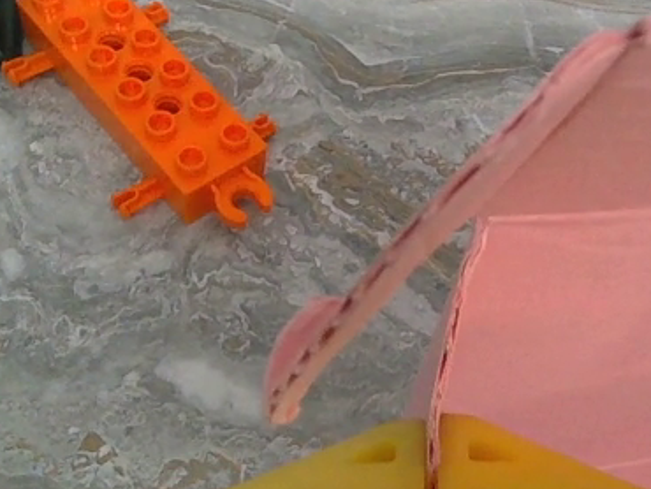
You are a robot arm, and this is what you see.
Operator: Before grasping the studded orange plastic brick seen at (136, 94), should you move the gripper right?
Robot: No
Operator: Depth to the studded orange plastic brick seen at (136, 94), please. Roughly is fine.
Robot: The camera is 0.22 m from the studded orange plastic brick seen at (136, 94).
